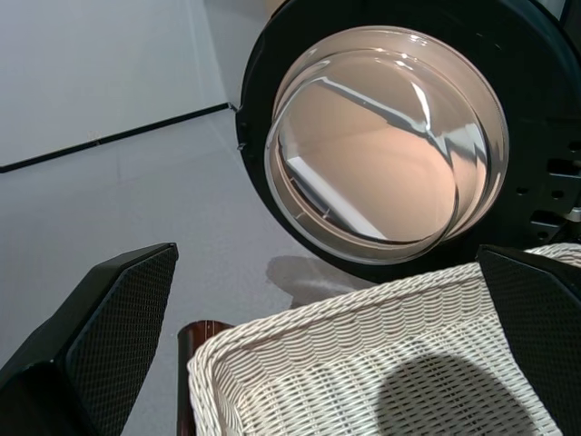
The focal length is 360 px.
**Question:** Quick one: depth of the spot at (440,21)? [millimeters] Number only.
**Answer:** 305

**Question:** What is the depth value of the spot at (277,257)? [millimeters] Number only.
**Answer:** 876

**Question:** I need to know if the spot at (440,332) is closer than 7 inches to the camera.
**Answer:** No.

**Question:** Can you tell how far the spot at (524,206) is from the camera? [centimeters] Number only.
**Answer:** 37.0

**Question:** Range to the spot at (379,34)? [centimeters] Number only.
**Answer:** 32.9

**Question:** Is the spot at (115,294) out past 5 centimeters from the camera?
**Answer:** Yes.

